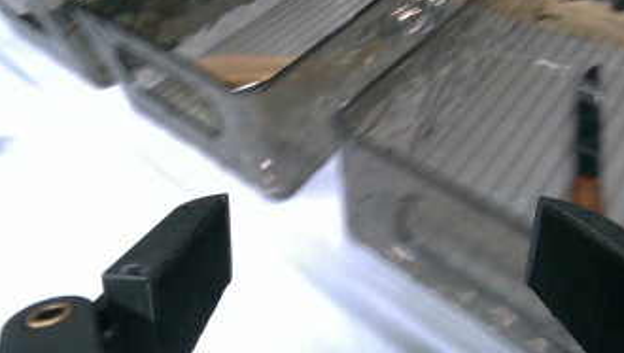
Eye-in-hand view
Input: Work out how far pixel column 507, row 16 is from the camera's viewpoint. No need to be exact.
Output: 28 centimetres
Input: Taking 30 centimetres as the threshold, is pixel column 305, row 321 beyond it from the camera? Answer yes or no.
Output: no
Input: How far does pixel column 443, row 174 lie from the point of view of this shot? No need to be exact.
Output: 23 centimetres
Input: What's the additional depth of pixel column 61, row 55 compared with pixel column 471, row 314? No need to be exact.
Output: 15 centimetres
